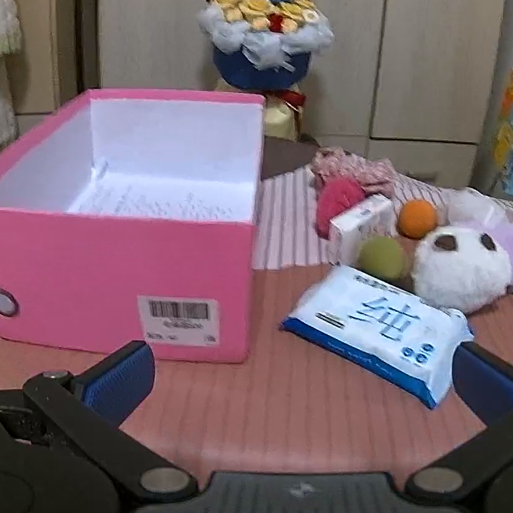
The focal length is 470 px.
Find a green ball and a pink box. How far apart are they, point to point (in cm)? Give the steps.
Green ball: at (381, 255), depth: about 38.2 cm
Pink box: at (107, 230), depth: about 24.2 cm
Gap across the image: about 17.5 cm
Depth gap = 38.2 - 24.2 = 14.0 cm
Straight-line distance = sqrt(gap across the image^2 + depth gap^2) = sqrt(17.5^2 + 14.0^2) = 22.4 cm
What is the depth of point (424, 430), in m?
0.267
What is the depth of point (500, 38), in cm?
117.0
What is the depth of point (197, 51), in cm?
104.7
